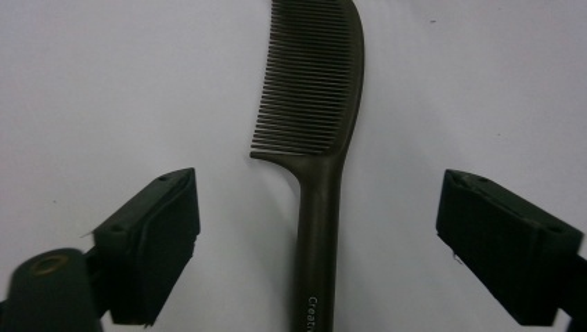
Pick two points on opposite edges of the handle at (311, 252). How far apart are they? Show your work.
Physical span ≈ 1.7 cm
Opposite edges: (297, 252), (335, 254)
Apparent span = √((335 - 297)² + (254 - 252)²) = 38 px
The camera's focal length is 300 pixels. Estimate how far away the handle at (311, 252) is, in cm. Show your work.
Distance = focal length × physical span / apparent span = 300 × 1.7 / 38 = 13.4 cm
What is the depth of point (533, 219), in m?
0.066
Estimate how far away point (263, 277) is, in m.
0.141
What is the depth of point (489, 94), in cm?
16.9
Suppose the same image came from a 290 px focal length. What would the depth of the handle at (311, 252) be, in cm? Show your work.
Distance = focal length × physical span / apparent span = 290 × 1.7 / 38 = 13.0 cm
